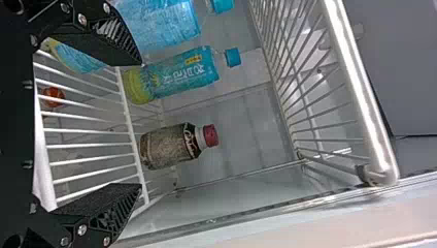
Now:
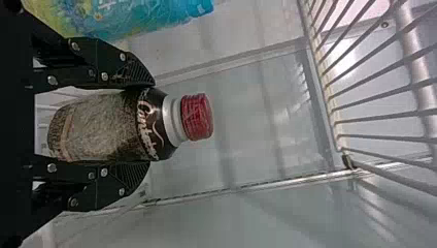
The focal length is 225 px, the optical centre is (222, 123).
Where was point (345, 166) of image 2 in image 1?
[298, 158]
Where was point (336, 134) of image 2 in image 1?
[293, 139]
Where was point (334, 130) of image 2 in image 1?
[291, 137]
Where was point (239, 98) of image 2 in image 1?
[233, 119]
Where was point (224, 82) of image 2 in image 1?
[222, 109]
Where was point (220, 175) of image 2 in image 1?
[223, 169]
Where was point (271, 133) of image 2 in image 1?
[254, 141]
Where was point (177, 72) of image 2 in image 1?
[192, 104]
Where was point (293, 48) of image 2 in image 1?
[264, 87]
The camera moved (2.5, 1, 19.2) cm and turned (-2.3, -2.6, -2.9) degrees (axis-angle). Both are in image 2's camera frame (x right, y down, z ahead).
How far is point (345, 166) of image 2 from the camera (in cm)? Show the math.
Same point in image 1: (298, 158)
Lens distortion: small
Without the rotation = (298, 158) rotated by (2.3, 2.6, 2.9) degrees = (307, 153)
Shift in x = 307 - 345 = -38 px
Pixels from centre = 307 - 222 = 85 px
Depth = (focal length * move right - pixels from centre * move ahead) / shift = (225 * 2.5 - 85 * 19.2) / (-38) = (562.5 - 1632) / (-38) = -1069.5 / (-38) = 28.1 cm
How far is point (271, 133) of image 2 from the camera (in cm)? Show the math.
Same point in image 1: (254, 141)
Lens distortion: small
Without the rotation = (254, 141) rotated by (2.3, 2.6, 2.9) degrees = (264, 134)
Shift in x = 264 - 271 = -7 px, too small to triangulate
Depth by eye: about 32.6 cm
